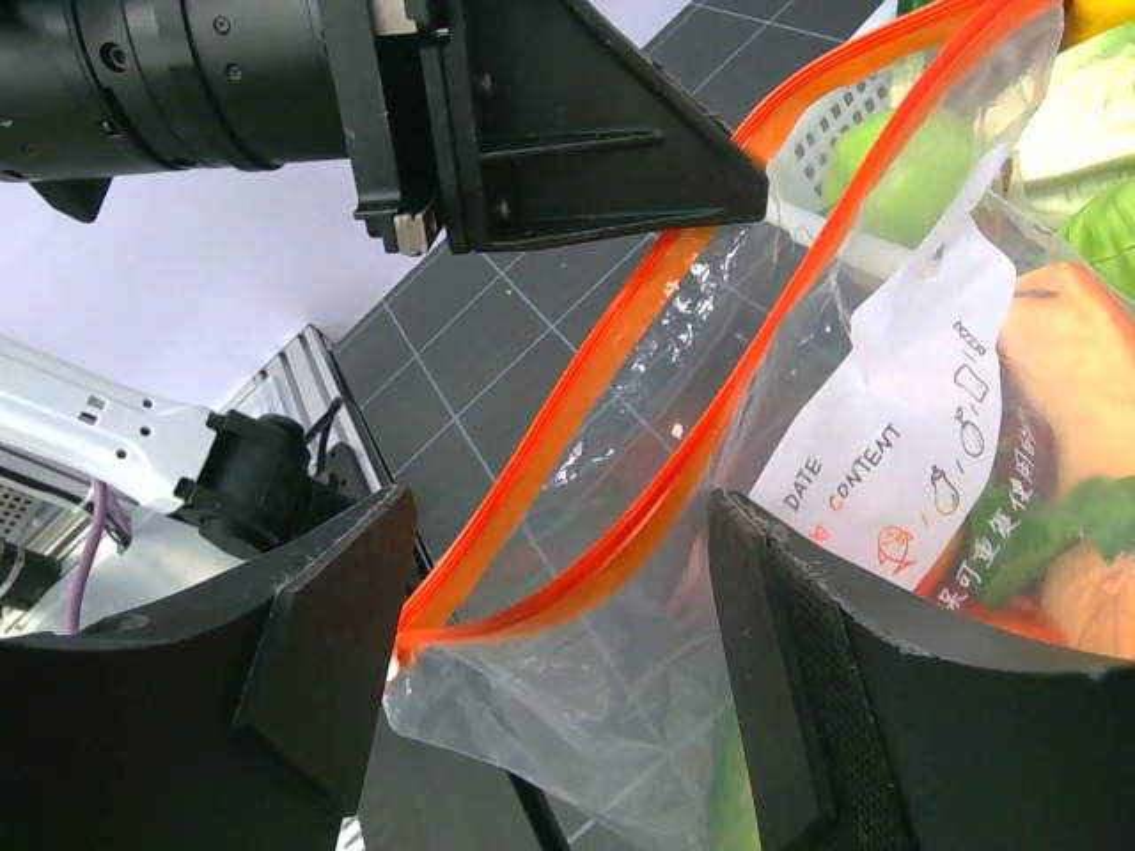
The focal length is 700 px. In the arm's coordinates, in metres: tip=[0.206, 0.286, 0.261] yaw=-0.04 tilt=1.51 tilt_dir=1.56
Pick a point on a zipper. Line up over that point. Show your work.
Zipper: at (603, 568)
Where the gripper would land: (623, 564)
Error right in the image ≈ -0.006 m
Error up in the image ≈ 0.001 m
Image right, in the arm's axes = (cos(yaw), sin(yaw)) = (cos(-0.04), sin(-0.04)) = (0.999, -0.040)
Image up, in the arm's axes = (-sin(yaw), cos(yaw)) = (0.040, 0.999)
Move = error right × image right + error up × image up = -0.006 × (0.999, -0.040) + 0.001 × (0.040, 0.999) = (-0.006, 0.001) m
New position = tip + move = (0.206, 0.286) + (-0.006, 0.001) = (0.200, 0.287) m
Length of the move = √((-0.006)² + 0.001²) = 0.006 m
Lined up before moving (within 0.02 m)? 0.006 < 0.02, so yes
